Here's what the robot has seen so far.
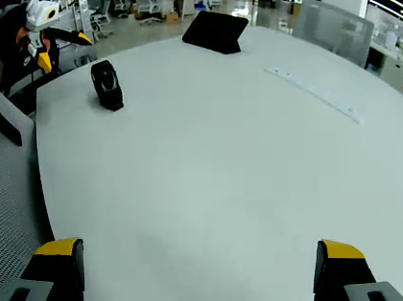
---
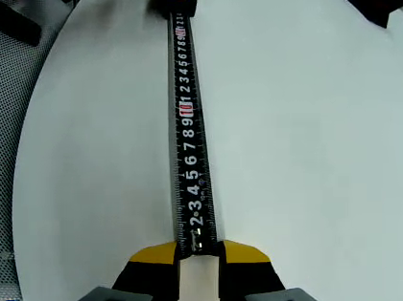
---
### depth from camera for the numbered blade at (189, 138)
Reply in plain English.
The distance between the camera and the numbered blade at (189, 138) comes out to 13.6 cm.

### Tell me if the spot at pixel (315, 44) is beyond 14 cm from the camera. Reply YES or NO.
YES

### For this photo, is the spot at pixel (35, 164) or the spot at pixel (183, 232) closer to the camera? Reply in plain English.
Weighing the spot at pixel (35, 164) against the spot at pixel (183, 232) for camera distance, the nearer is the spot at pixel (183, 232).

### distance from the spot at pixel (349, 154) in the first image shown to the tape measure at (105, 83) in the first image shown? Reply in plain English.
From the spot at pixel (349, 154) in the first image shown to the tape measure at (105, 83) in the first image shown it is 47.6 cm.

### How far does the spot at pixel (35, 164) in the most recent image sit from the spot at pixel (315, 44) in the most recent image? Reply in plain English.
Going straight from the spot at pixel (315, 44) in the most recent image to the spot at pixel (35, 164) in the most recent image covers 31.9 cm.

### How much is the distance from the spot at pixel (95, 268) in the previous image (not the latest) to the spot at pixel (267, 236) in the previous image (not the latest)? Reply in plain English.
Measured in 3D, the distance from the spot at pixel (95, 268) in the previous image (not the latest) to the spot at pixel (267, 236) in the previous image (not the latest) is 19.1 cm.

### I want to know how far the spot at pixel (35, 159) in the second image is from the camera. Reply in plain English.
The camera depth at the spot at pixel (35, 159) in the second image is 14.0 cm.

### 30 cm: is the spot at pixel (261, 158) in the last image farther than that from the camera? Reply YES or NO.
NO

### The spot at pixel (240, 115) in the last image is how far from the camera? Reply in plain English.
Looking through the camera, the spot at pixel (240, 115) in the last image is about 15.3 cm away.

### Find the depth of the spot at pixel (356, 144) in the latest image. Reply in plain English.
From the lens, the spot at pixel (356, 144) in the latest image is about 14.4 cm away.

